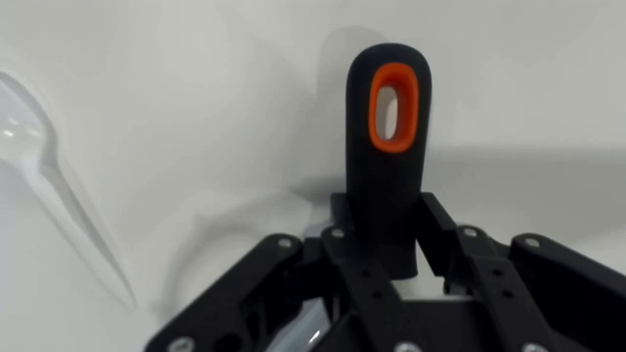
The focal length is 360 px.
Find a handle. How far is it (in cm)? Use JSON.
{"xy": [383, 160], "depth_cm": 14.9}
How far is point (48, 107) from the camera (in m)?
0.186
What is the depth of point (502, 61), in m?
0.187
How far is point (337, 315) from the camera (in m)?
0.106
